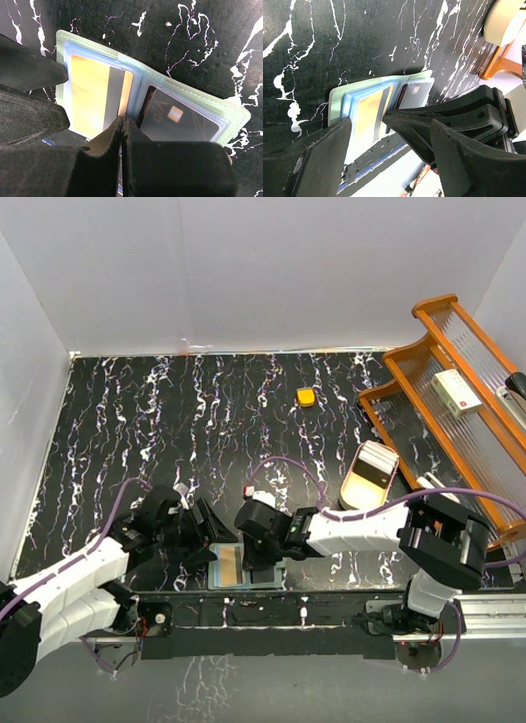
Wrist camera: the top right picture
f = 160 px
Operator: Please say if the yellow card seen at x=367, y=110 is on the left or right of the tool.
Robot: Left.
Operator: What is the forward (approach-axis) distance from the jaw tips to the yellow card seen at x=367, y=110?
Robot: Around 16 millimetres.
